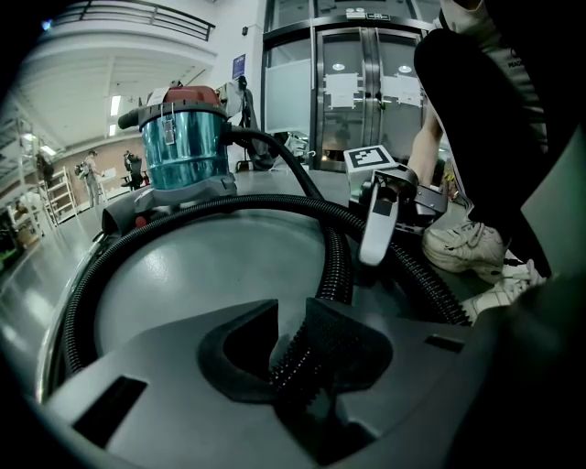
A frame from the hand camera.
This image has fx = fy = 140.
Order the spot at pixel (211, 147) and the teal vacuum @ (182, 151) by distance to the camera: which is closest? Answer in JSON.
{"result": "teal vacuum @ (182, 151)"}
The spot at pixel (277, 163): less than 1 metre from camera? Answer in JSON.
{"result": false}
Quick one: the spot at pixel (356, 179) or the spot at pixel (185, 192), which is farther out from the camera? Answer in JSON.
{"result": "spot at pixel (185, 192)"}
